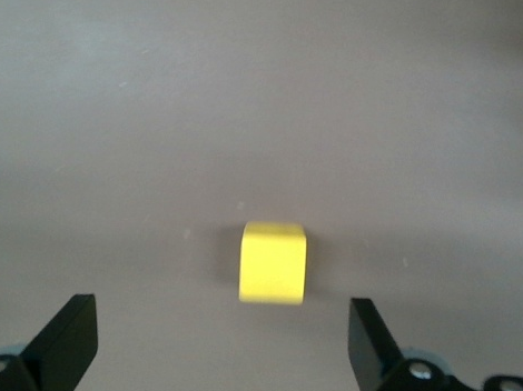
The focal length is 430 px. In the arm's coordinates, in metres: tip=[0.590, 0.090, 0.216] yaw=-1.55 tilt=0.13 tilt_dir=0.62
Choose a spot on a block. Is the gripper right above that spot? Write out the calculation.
Block: at (273, 247)
Where the gripper would land: (258, 216)
Error right in the picture ~ 0.014 m
Error up in the picture ~ -0.015 m
Picture right, in the arm's axes = (cos(yaw), sin(yaw)) = (cos(-1.55), sin(-1.55)) = (0.021, -1.000)
Picture up, in the arm's axes = (-sin(yaw), cos(yaw)) = (1.000, 0.021)
Move = error right * picture right + error up * picture up = 0.014 * (0.021, -1.000) + (-0.015) * (1.000, 0.021) = (-0.015, -0.014) m
Goal = tip + move = (0.590, 0.090) + (-0.015, -0.014) = (0.575, 0.076) m
Distance to move = sqrt((-0.015)**2 + (-0.014)**2) = 0.021 m
Lined up (within 0.02 m)? 0.021 >= 0.02, so no
